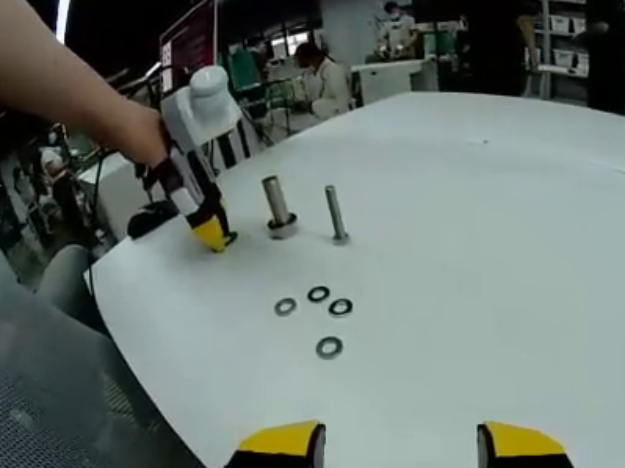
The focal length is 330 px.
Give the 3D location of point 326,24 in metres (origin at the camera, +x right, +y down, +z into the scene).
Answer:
(0.030, -3.754, 5.048)

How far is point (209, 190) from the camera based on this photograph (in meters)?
0.365

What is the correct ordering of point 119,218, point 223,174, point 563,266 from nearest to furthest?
point 563,266
point 223,174
point 119,218

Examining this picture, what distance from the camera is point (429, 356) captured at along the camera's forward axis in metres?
0.191

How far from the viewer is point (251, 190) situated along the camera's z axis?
21.45 inches

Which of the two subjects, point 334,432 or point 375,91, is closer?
point 334,432

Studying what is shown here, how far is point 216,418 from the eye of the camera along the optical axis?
19.3cm

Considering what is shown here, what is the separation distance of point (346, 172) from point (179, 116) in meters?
0.277

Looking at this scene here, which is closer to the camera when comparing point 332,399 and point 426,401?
point 426,401

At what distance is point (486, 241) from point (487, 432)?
0.227 meters

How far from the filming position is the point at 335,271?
29.4cm

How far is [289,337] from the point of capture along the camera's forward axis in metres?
0.241

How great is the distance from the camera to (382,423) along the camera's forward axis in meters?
0.160

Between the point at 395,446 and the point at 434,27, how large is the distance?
14.214ft

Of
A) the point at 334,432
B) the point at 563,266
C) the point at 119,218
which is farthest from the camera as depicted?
the point at 119,218

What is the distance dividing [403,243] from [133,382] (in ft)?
0.933

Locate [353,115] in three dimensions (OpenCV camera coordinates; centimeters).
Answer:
(10.4, -34.5, 90.7)

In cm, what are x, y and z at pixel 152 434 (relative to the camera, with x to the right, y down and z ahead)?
(-13.2, 14.1, 19.6)

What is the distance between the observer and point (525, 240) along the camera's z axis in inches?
10.28

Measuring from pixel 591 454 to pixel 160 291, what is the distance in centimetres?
41.6

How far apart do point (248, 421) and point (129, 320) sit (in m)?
0.222

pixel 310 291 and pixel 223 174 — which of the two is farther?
pixel 223 174

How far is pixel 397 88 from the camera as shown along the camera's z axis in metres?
3.299
